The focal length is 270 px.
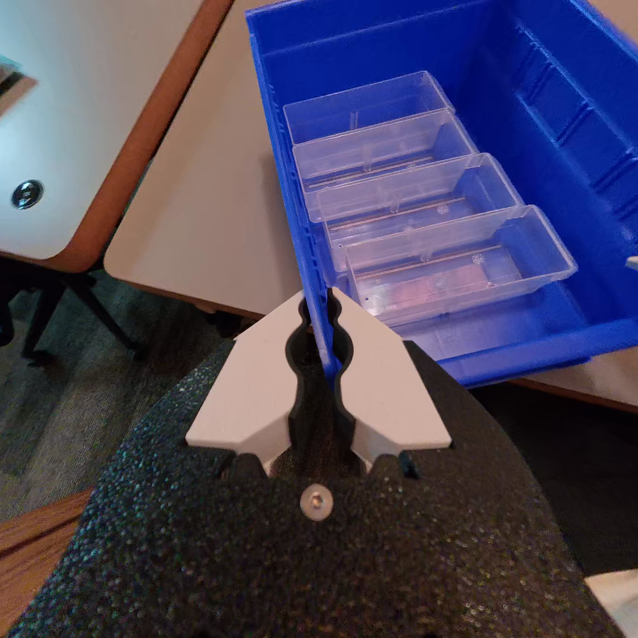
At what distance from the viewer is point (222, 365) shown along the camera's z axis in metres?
0.086

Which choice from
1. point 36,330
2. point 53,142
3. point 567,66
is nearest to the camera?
point 567,66

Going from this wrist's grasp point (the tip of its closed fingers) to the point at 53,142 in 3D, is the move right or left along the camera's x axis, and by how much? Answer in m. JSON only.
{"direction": "left", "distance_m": 0.291}

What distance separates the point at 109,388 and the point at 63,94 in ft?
3.215

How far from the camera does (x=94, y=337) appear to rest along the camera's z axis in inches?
41.37

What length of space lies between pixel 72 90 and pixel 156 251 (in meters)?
0.237

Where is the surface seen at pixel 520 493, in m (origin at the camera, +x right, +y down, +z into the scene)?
(0.041, 0.036, 0.055)

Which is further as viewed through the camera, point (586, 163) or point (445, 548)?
point (586, 163)

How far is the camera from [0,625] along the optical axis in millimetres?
243

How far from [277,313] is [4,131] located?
44.3 centimetres

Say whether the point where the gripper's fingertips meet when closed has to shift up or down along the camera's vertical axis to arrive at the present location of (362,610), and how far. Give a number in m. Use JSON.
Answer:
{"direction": "down", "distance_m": 0.056}

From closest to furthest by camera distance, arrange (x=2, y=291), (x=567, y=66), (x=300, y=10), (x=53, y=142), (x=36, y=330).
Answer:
(x=567, y=66) < (x=300, y=10) < (x=53, y=142) < (x=2, y=291) < (x=36, y=330)

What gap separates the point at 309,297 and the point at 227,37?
0.437 m

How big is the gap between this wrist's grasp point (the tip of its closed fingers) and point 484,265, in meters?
0.159

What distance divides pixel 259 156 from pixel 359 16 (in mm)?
141

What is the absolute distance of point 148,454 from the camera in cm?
6.1

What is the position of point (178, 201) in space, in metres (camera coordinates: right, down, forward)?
(-0.149, -0.125, 0.285)

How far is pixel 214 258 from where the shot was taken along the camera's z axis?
0.865 ft

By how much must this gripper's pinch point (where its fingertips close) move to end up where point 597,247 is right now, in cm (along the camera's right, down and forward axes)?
(19.1, -3.5, 3.1)

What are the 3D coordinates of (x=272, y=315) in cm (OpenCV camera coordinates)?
(-1.9, -0.1, 11.1)

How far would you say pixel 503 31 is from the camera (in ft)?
0.714

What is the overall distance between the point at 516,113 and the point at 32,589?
0.651 metres

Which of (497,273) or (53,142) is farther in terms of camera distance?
(53,142)

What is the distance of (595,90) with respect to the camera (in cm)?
17.0

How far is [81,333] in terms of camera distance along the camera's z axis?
3.478 feet

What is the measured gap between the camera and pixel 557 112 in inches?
7.58

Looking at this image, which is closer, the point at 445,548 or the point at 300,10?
the point at 445,548
